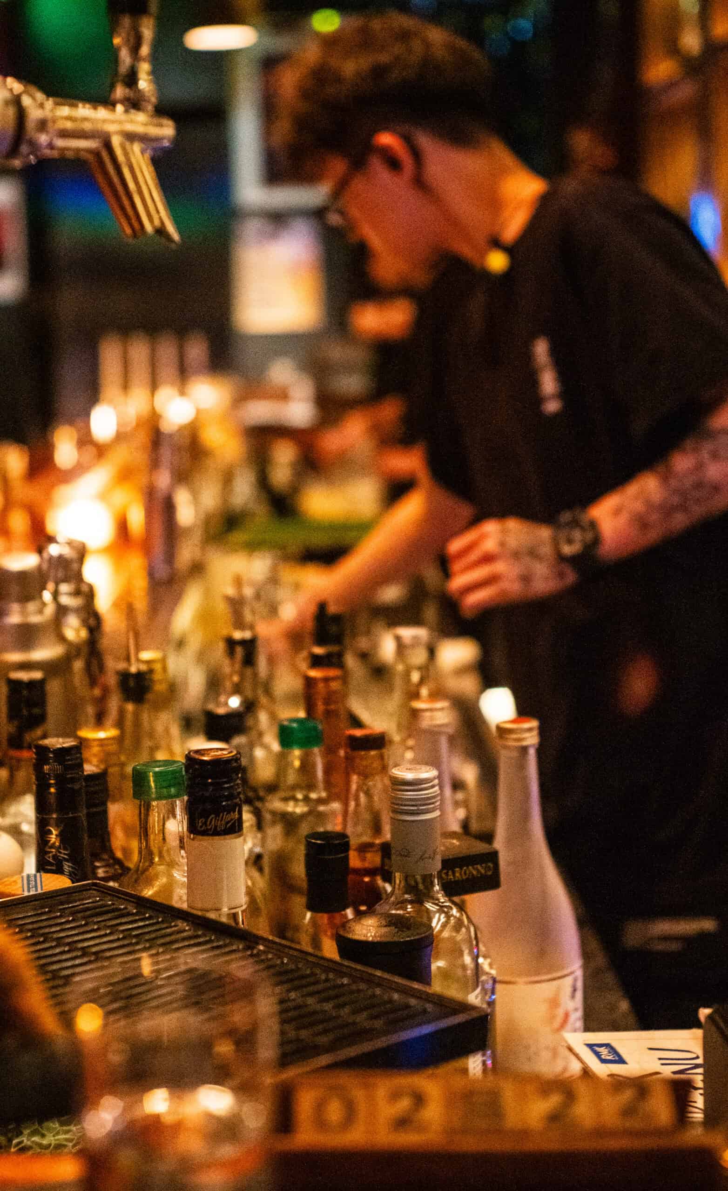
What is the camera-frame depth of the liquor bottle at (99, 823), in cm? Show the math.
Edges: (100, 768), (109, 882)
Physical size parallel to the image plane ~ 9.5 cm
Size in pixels = sqrt((109 - 100)**2 + (882 - 768)**2) = 114 px
Focal length ~ 1280 px
Depth = focal length * physical size / size in pixels = 1280 * 9.5 / 114 = 106.7 cm
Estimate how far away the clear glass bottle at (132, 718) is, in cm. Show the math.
Edges: (132, 605), (117, 855)
Physical size parallel to the image plane ~ 26.3 cm
Size in pixels = sqrt((132 - 117)**2 + (855 - 605)**2) = 250 px
Depth = focal length * physical size / size in pixels = 1280 * 26.3 / 250 = 134.7 cm
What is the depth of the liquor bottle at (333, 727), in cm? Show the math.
Edges: (323, 667), (334, 800)
Physical size parallel to the image plane ~ 13.7 cm
Size in pixels = sqrt((334 - 323)**2 + (800 - 667)**2) = 133 px
Depth = focal length * physical size / size in pixels = 1280 * 13.7 / 133 = 131.8 cm
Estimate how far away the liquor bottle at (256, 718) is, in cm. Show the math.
Edges: (241, 629), (259, 808)
Physical size parallel to the image plane ~ 21.2 cm
Size in pixels = sqrt((259 - 241)**2 + (808 - 629)**2) = 180 px
Depth = focal length * physical size / size in pixels = 1280 * 21.2 / 180 = 150.8 cm
